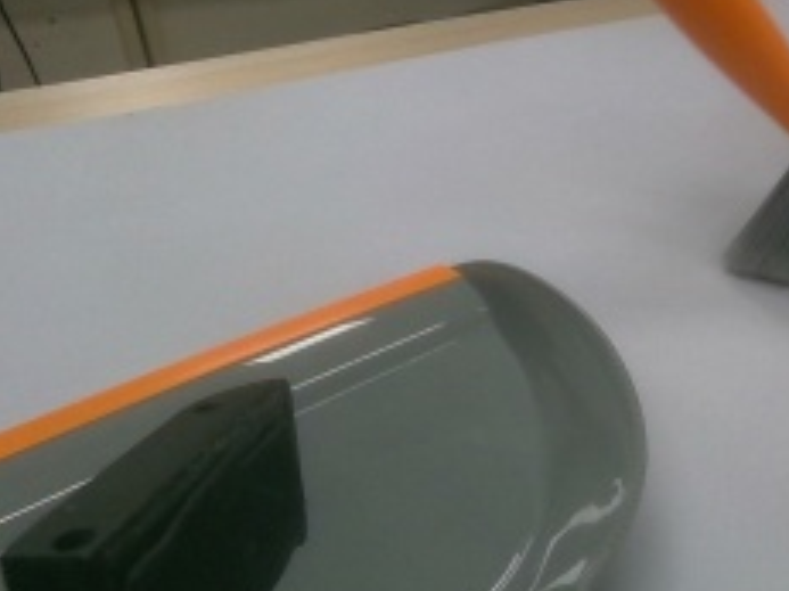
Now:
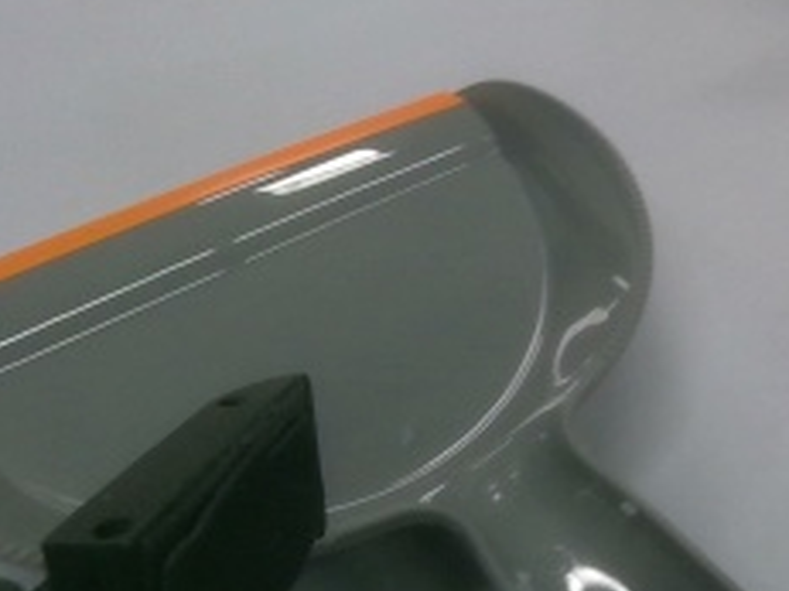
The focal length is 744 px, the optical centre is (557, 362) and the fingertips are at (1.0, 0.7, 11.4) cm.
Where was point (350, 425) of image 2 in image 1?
out of view
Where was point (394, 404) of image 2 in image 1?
[403, 575]
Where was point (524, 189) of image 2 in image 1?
[518, 362]
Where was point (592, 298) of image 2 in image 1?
[589, 493]
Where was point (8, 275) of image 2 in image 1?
[28, 443]
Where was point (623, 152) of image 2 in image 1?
[605, 328]
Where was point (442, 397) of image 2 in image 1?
[449, 570]
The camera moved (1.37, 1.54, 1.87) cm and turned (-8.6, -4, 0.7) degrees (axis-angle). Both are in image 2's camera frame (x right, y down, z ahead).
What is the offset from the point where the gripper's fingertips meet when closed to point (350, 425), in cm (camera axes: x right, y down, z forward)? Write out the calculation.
Match in image 1: out of view, so can't triangulate
Depth by eye ≈ 17.1 cm
Right of the camera = (x - centre x) * depth / focal length = (350 - 557) * 17.1 / 744 = -4.8 cm
Down from the camera = (y - centre y) * depth / focal length = (425 - 362) * 17.1 / 744 = 1.4 cm
Offset = (right, down, depth) - fingertips = (-4.8, 1.4, 17.1) - (1.0, 0.7, 11.4) = (-5.8, 0.7, 5.7) cm
Between the fingers? no
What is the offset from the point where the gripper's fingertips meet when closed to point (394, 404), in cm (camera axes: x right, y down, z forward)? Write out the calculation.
Match in image 1: (403, 575)
Lens distortion: small
Without the rotation = (403, 575) rotated by (8.6, 4, -0.7) degrees = (462, 458)
Parallax in x = 462 - 394 = 68 px
Pixels from centre = 462 - 557 = -95 px
Depth = (focal length * move right - pixels from centre * move ahead) / parallax = (744 * 1.37 - (-95) * 1.87) / 68 = (1019.28 - (-177.65)) / 68 = 1196.93 / 68 = 17.6 cm
Right of the camera = (x - centre x) * depth / focal length = (394 - 557) * 17.6 / 744 = -3.9 cm
Down from the camera = (y - centre y) * depth / focal length = (404 - 362) * 17.6 / 744 = 1.0 cm
Offset = (right, down, depth) - fingertips = (-3.9, 1.0, 17.6) - (1.0, 0.7, 11.4) = (-4.9, 0.3, 6.2) cm
Between the fingers? no
